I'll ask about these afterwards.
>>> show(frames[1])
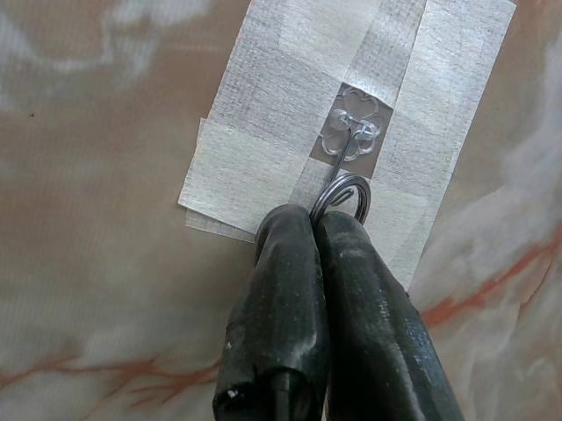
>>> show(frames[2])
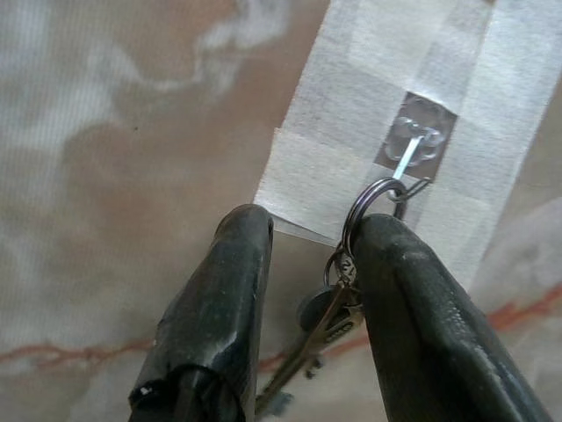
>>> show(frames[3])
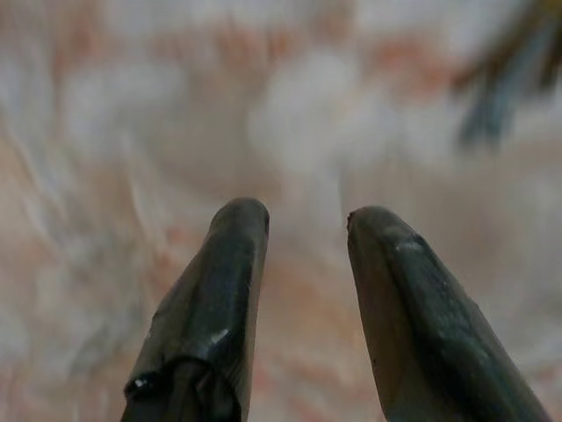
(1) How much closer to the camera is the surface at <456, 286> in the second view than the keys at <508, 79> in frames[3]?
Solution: 2.5 inches
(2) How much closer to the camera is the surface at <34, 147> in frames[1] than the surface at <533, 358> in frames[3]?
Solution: 5.9 inches
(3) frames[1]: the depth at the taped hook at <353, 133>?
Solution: approx. 4.6 inches
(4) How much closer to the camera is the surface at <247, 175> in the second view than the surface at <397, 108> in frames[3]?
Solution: 0.9 inches
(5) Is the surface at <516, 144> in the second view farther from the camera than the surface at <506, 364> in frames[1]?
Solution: nope
